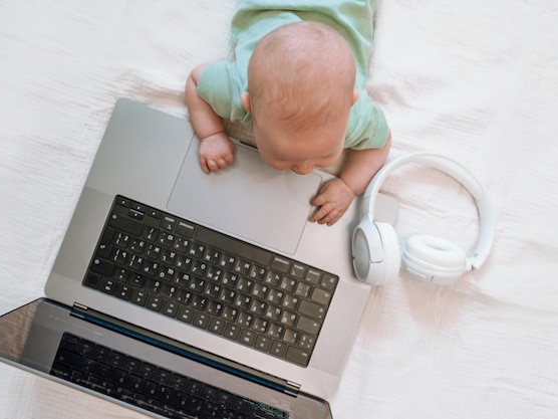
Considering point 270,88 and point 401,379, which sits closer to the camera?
point 270,88

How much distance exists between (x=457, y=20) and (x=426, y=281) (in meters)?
0.38

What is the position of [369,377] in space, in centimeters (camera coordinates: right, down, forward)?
(13, 23, 83)

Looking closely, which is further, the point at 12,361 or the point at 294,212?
the point at 294,212

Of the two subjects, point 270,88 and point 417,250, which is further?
point 417,250

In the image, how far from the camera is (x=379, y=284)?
76cm

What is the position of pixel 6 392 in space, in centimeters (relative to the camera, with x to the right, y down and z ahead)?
(-36, 24, 81)

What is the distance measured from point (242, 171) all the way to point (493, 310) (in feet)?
1.34

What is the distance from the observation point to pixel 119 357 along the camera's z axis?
689mm

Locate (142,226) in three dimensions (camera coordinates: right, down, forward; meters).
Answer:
(-0.18, 0.02, 0.77)

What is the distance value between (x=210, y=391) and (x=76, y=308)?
213mm

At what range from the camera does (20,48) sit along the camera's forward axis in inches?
32.7

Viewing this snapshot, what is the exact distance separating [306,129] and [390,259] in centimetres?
21

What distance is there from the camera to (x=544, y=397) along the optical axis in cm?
84

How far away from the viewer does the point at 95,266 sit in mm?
771

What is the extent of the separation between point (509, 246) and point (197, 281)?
44cm

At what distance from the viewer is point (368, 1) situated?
2.74 ft

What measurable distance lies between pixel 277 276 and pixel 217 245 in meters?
0.09

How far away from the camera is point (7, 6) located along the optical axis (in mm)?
829

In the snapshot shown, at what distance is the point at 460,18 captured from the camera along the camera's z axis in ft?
2.83

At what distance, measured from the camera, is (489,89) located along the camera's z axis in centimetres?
86
